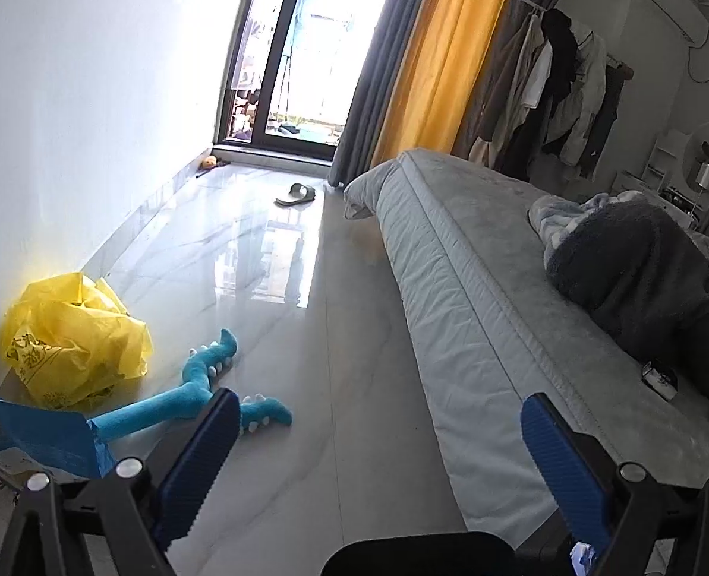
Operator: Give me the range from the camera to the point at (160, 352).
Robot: Approx. 77.1 centimetres
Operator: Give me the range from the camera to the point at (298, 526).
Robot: Approx. 53.0 centimetres
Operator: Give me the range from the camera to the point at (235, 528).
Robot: Approx. 49.8 centimetres
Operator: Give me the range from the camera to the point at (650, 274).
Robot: Approx. 37.5 centimetres
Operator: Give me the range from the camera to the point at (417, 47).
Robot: Approx. 152.9 centimetres
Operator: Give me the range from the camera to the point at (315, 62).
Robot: Approx. 188.6 centimetres
